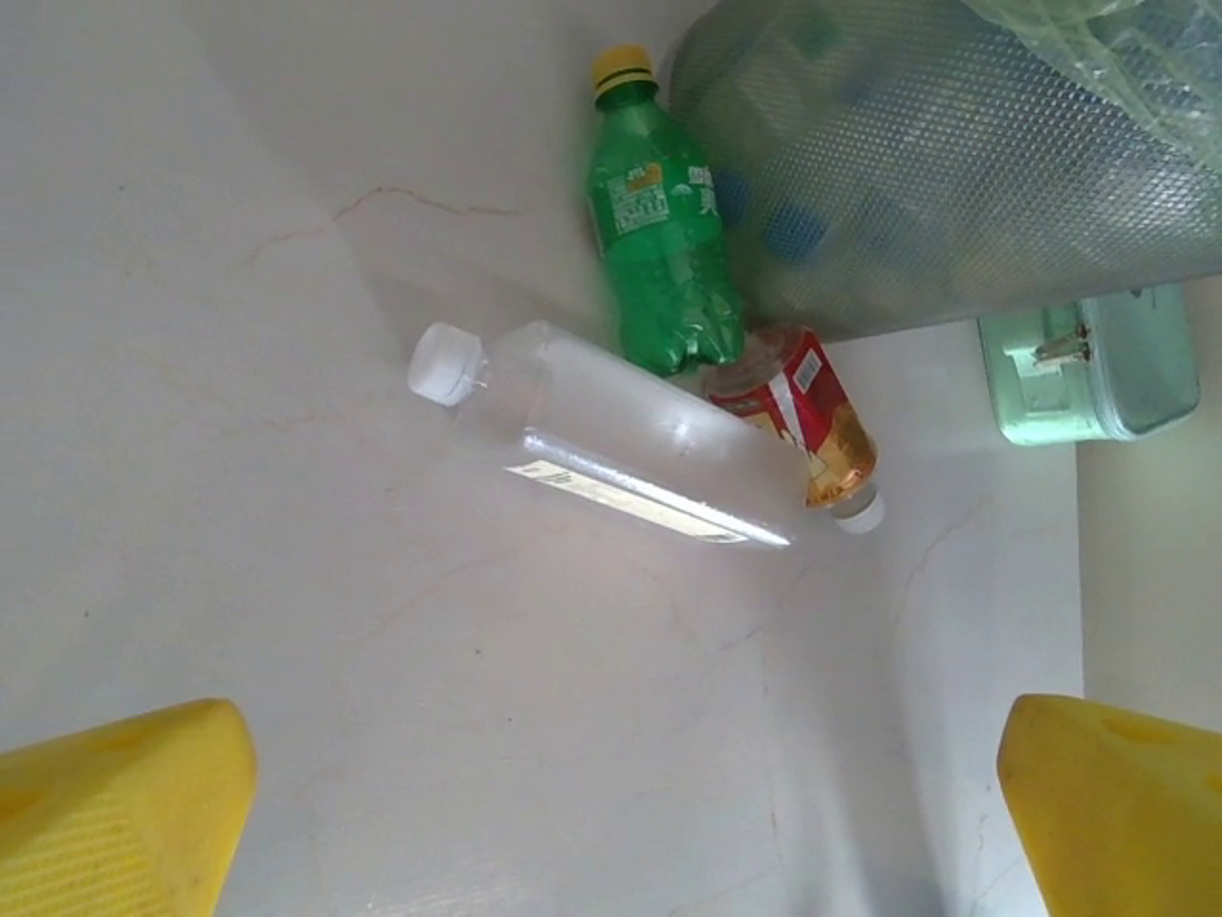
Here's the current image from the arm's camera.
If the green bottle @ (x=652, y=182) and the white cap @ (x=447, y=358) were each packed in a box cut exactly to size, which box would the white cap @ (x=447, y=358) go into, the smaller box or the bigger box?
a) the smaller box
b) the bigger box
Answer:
a)
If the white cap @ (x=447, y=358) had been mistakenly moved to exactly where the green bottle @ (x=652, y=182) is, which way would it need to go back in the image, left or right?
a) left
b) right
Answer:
a)
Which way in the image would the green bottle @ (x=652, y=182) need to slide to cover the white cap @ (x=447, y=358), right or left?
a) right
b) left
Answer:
b)
